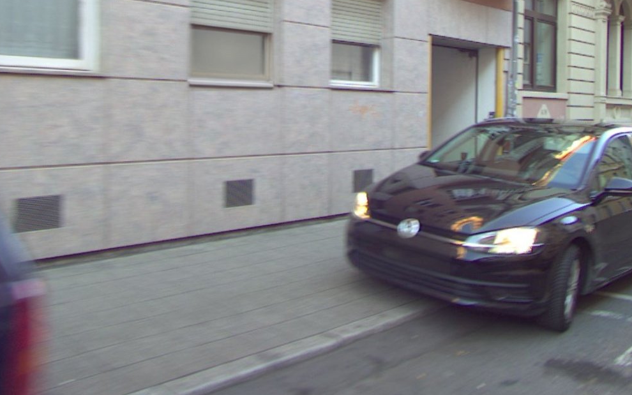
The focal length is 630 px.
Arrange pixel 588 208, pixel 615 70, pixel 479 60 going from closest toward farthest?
1. pixel 588 208
2. pixel 479 60
3. pixel 615 70

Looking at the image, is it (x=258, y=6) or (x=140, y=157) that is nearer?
(x=140, y=157)

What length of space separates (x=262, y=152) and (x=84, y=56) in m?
2.27

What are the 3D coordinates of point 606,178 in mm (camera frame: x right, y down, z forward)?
(2238, -159, 5280)

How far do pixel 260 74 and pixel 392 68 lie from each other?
2297 millimetres

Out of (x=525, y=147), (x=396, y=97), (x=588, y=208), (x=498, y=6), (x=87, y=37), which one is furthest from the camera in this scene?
(x=498, y=6)

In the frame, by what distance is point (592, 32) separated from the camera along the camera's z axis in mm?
13798

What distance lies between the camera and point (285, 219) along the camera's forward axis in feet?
24.3

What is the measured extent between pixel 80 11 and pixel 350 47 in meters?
4.27

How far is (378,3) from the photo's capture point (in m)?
8.68

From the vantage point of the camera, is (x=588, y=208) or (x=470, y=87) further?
(x=470, y=87)

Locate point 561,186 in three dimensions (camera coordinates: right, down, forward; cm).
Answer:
(186, -10, 516)

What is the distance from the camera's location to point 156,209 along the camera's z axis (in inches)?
239

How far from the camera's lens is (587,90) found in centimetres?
1381

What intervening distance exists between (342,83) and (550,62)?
7322mm

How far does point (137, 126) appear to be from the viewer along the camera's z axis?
5.83 m

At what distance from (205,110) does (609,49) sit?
11072 millimetres

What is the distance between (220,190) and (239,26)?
178cm

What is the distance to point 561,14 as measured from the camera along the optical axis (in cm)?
1323

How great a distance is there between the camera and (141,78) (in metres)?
5.79

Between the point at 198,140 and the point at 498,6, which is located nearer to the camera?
the point at 198,140

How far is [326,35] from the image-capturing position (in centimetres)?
764

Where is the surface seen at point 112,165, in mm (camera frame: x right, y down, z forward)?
(-1873, -274, 5669)
